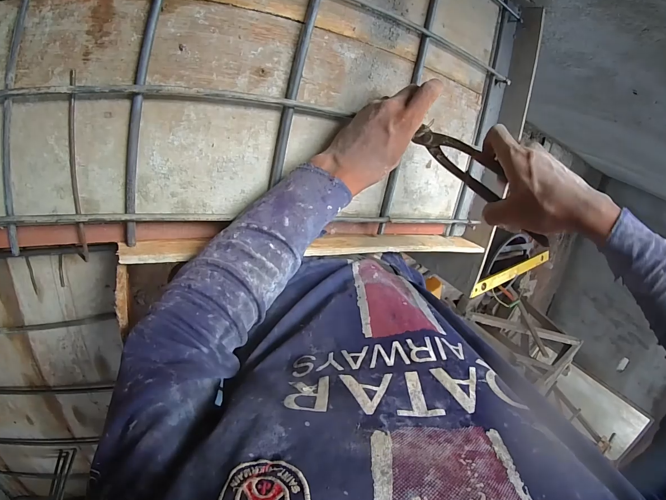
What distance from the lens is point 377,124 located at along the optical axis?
33.3 cm

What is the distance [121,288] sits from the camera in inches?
10.73

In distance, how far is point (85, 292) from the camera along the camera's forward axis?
1.311 feet

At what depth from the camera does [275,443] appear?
0.168m

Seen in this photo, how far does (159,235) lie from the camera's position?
336 millimetres

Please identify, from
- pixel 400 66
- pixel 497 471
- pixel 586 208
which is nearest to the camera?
pixel 497 471

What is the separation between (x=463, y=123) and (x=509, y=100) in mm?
129

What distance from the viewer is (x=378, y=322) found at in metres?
0.295

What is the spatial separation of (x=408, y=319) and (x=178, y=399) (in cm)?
19.8

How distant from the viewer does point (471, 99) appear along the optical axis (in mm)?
485

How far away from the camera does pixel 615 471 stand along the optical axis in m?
0.133

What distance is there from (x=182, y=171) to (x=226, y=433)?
0.256 metres

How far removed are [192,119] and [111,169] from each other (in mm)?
97

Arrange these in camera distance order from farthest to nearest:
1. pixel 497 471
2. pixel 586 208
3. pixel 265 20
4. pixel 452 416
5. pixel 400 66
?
pixel 400 66
pixel 265 20
pixel 586 208
pixel 452 416
pixel 497 471

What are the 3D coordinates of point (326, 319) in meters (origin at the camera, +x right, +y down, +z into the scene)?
(-0.007, 0.063, 0.310)

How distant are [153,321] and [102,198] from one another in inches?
5.74

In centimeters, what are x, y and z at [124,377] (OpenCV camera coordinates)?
(-15.8, 9.6, 21.1)

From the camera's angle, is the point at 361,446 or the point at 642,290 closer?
the point at 361,446

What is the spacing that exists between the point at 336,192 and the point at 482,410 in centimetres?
23.5

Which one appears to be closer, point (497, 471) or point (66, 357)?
point (497, 471)

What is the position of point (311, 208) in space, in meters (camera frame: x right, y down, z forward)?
(-0.021, -0.039, 0.325)

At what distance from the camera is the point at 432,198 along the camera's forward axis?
1.738ft

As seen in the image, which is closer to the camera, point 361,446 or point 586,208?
point 361,446
